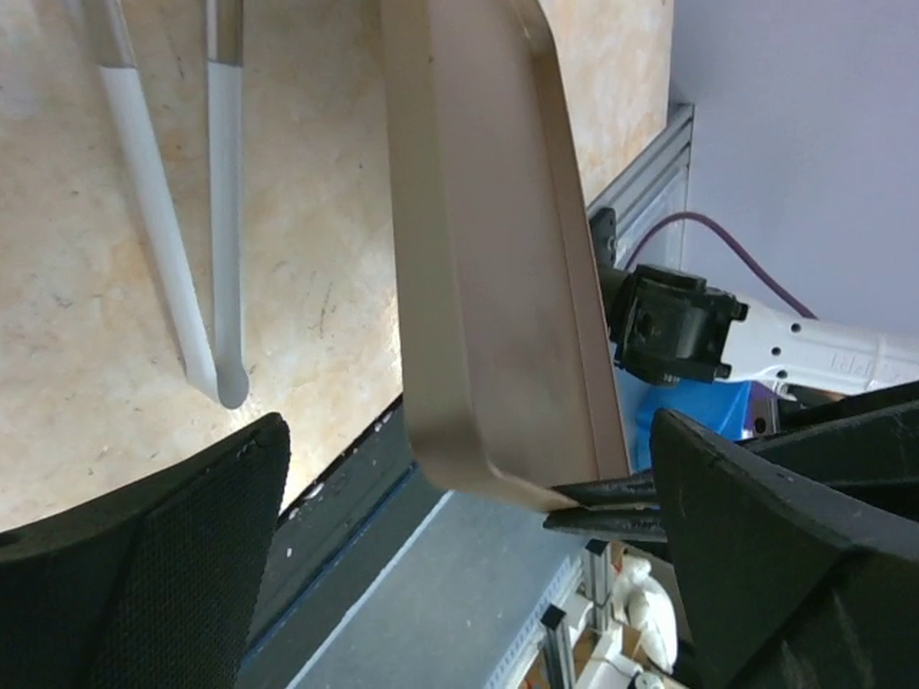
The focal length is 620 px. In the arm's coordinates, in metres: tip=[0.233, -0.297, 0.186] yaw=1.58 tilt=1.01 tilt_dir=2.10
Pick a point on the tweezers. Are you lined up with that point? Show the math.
Tweezers: pixel (217, 217)
Where the gripper would land if lowered straight down: (112, 281)
Gap right in the picture: about 0.046 m
Gap up in the picture: about 0.018 m
Picture right, in the arm's axes = (cos(yaw), sin(yaw)) = (cos(1.58), sin(1.58)) = (-0.009, 1.000)
Picture up, in the arm's axes = (-sin(yaw), cos(yaw)) = (-1.000, -0.009)
Move = gap right * picture right + gap up * picture up = 0.046 * (-0.009, 1.000) + 0.018 * (-1.000, -0.009) = (-0.018, 0.046) m
New position = tip + move = (0.233, -0.297) + (-0.018, 0.046) = (0.215, -0.251) m
Distance to move = sqrt((-0.018)^2 + 0.046^2) = 0.049 m
Lined up (within 0.02 m)? 0.049 >= 0.02, so no
